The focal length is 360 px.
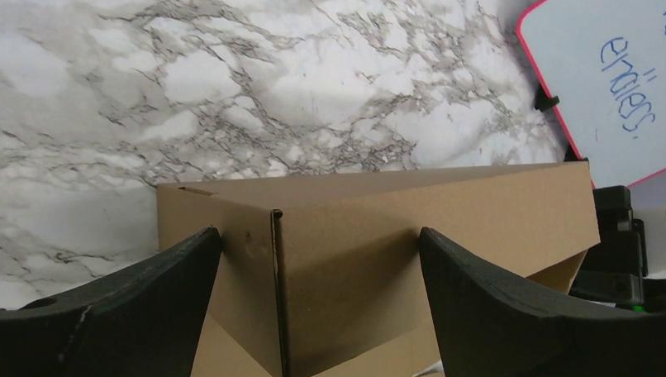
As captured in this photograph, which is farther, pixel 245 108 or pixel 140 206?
pixel 245 108

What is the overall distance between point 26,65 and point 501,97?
539 mm

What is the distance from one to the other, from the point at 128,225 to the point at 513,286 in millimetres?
246

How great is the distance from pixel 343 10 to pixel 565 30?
1.195ft

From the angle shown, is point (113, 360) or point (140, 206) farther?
point (140, 206)

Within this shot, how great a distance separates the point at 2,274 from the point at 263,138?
0.19 meters

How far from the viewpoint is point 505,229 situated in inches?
7.42

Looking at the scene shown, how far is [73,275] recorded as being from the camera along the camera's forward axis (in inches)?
9.01

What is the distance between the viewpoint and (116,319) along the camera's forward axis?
0.08m

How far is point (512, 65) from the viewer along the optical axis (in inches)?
21.64

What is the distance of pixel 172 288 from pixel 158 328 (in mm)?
12

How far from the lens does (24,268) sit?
21.5 cm

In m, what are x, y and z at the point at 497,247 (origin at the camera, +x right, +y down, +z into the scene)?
(0.085, 0.031, 0.183)

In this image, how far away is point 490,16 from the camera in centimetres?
51.2

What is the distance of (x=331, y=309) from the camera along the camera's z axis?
0.418 ft

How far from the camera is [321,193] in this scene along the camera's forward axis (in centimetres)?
15.4

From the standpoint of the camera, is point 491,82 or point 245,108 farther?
point 491,82

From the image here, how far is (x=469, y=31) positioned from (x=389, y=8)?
15.2 cm

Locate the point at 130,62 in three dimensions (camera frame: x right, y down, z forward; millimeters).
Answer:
(-140, -87, 248)

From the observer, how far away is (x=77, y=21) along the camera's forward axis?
23.0cm

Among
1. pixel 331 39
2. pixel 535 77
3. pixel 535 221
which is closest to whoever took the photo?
pixel 535 221

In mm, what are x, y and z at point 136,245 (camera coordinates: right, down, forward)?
(-137, 40, 250)

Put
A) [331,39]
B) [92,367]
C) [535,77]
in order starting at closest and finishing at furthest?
1. [92,367]
2. [331,39]
3. [535,77]
